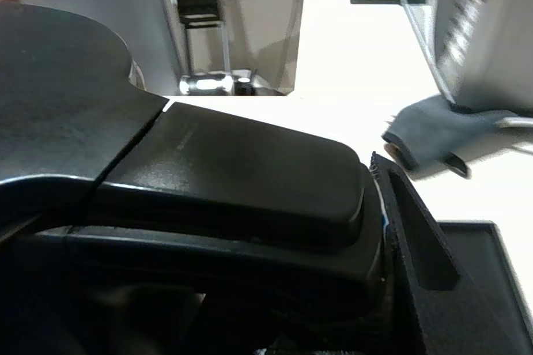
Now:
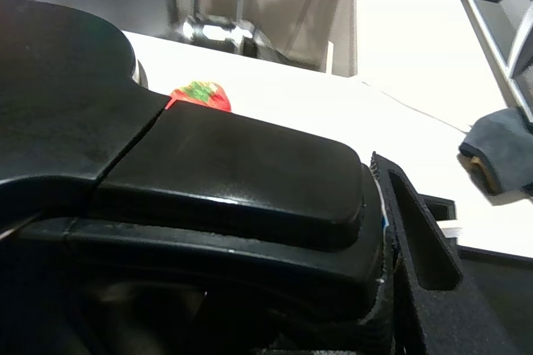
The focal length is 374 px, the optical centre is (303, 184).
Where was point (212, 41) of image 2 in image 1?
[205, 91]
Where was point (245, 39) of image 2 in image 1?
[238, 84]
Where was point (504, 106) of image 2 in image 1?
[436, 93]
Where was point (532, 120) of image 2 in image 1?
[451, 100]
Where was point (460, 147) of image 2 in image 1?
[383, 136]
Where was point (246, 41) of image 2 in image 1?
[242, 86]
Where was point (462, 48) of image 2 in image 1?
[400, 50]
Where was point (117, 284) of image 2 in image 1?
on the gripper
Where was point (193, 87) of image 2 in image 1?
hidden
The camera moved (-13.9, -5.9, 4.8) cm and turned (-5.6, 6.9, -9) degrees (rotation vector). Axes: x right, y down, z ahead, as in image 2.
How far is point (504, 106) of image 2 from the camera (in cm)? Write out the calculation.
Match in image 1: (436, 93)
Lens distortion: small
With the camera's turn undone = (436, 93) rotated by (5.6, -6.9, 9) degrees = (405, 76)
Disparity in x = 405 − 504 = -99 px
Pixels from centre = 405 − 303 = 102 px
Depth = (focal length × move right − pixels from centre × move ahead) ÷ disparity = (374 × (-13.9) − 102 × 4.8) ÷ (-99) = (-5198.6 − 489.6) ÷ (-99) = -5688.2 ÷ (-99) = 57.5 cm
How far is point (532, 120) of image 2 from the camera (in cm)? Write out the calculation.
Match in image 1: (451, 100)
Lens distortion: small
With the camera's turn undone = (451, 100) rotated by (5.6, -6.9, 9) degrees = (418, 86)
Disparity in x = 418 − 532 = -114 px
Pixels from centre = 418 − 303 = 115 px
Depth = (focal length × move right − pixels from centre × move ahead) ÷ disparity = (374 × (-13.9) − 115 × 4.8) ÷ (-114) = (-5198.6 − 552) ÷ (-114) = -5750.6 ÷ (-114) = 50.4 cm
